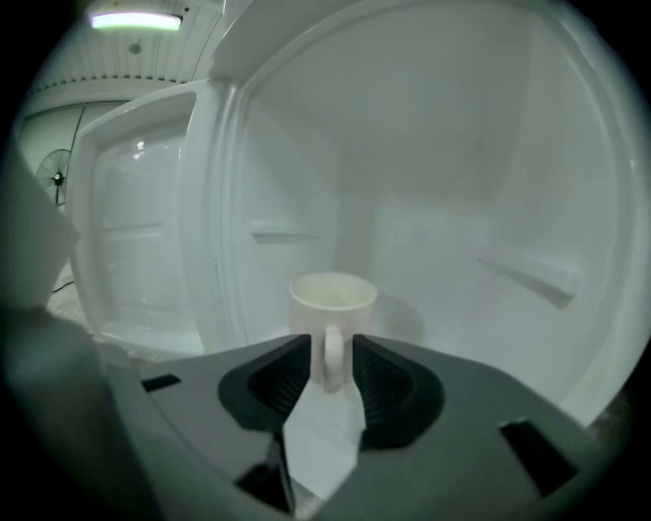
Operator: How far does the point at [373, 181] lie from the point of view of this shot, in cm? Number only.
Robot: 19.1
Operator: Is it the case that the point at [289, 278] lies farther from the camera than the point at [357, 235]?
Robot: No.
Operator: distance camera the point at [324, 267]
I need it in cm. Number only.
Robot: 22.2
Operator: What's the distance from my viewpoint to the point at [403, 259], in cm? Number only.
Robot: 19.0
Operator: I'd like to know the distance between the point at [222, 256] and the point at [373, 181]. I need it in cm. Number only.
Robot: 20.2
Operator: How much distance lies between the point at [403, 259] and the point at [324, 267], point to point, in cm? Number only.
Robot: 10.8
